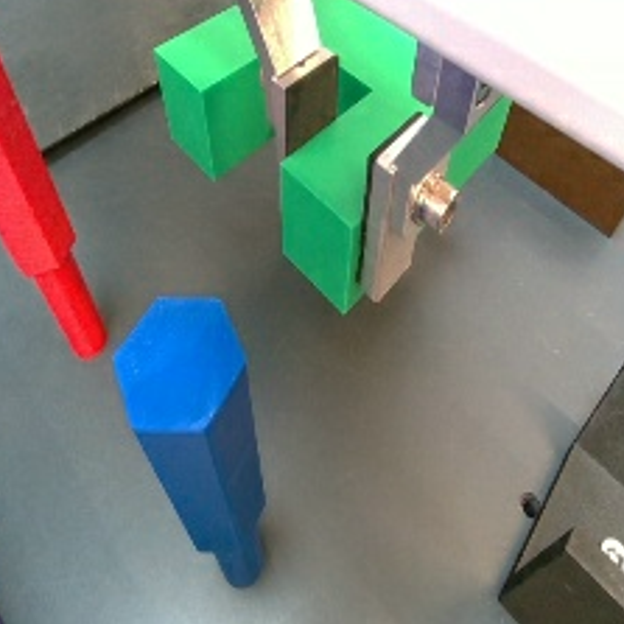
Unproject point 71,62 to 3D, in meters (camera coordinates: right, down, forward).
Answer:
(-0.137, -0.106, 0.248)

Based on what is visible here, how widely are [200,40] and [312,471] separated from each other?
5.56 inches

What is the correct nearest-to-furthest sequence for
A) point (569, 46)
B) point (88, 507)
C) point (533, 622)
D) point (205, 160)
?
point (569, 46) → point (533, 622) → point (88, 507) → point (205, 160)

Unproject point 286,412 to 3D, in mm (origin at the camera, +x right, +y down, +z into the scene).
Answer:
(-10, 31, 181)

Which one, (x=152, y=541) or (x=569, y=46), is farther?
(x=152, y=541)

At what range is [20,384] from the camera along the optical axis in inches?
7.23

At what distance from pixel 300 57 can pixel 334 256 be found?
5.0 cm

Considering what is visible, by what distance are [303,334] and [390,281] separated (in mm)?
61

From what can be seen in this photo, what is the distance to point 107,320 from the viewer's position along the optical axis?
0.657ft

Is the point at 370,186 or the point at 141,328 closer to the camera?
the point at 141,328

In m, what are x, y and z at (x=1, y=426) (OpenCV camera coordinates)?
(-0.125, 0.035, 0.175)

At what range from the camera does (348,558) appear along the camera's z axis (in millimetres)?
155

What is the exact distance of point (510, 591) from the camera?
141mm

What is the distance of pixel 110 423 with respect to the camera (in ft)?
0.58

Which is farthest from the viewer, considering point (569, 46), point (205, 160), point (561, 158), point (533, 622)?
point (561, 158)

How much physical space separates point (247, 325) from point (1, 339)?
0.11 m

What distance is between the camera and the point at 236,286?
0.21 metres

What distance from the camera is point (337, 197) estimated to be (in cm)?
14.0

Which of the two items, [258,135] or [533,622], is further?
[258,135]

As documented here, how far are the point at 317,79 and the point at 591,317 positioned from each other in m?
0.16

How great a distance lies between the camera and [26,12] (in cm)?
23.5

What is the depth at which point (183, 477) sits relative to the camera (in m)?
0.08

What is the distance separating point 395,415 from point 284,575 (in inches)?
2.56
